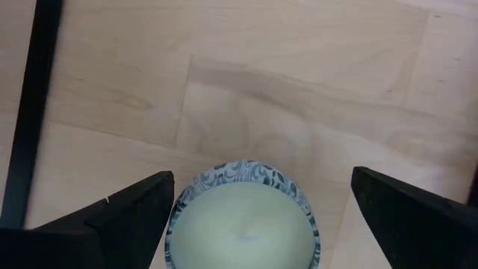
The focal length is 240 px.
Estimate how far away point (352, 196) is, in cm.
12.8
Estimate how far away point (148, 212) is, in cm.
8.1
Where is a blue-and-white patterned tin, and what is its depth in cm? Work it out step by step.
Location: (240, 217)
Opposite edges: (171, 214), (312, 214)
Apparent size = 312 - 171 = 141 px
Actual size ≈ 5.6 cm
Distance = focal length · actual size / apparent size = 240 · 5.6 / 141 = 9.5 cm
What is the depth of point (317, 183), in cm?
12.7
